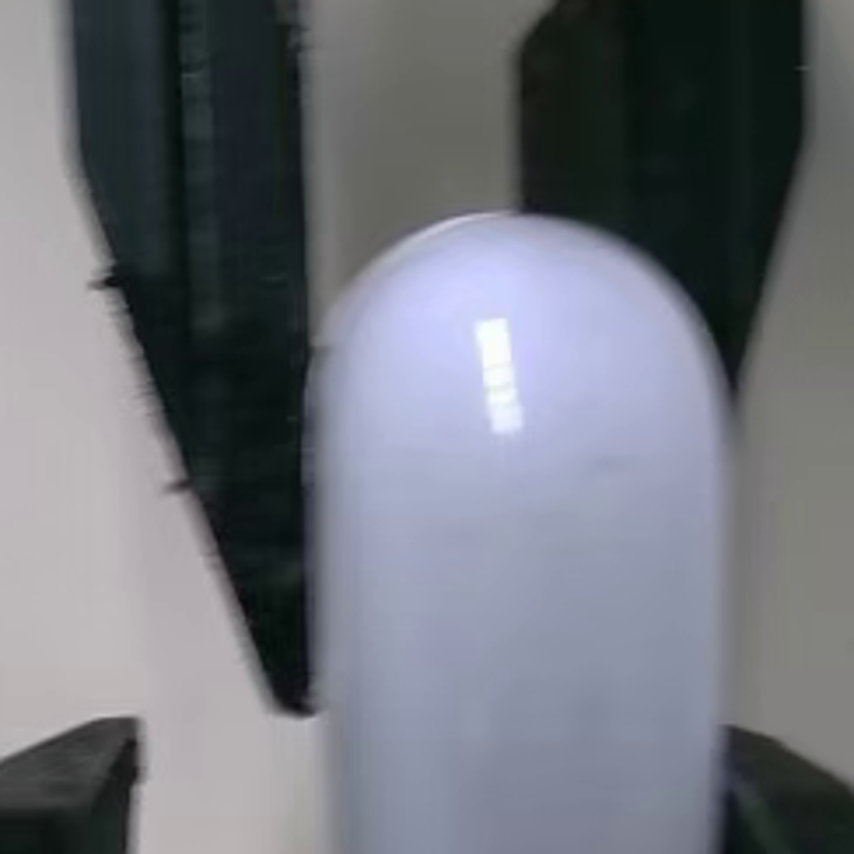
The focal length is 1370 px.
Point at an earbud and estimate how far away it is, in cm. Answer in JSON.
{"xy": [519, 393], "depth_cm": 6.5}
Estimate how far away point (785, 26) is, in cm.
8.8
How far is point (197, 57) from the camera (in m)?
0.085
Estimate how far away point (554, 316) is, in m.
0.066
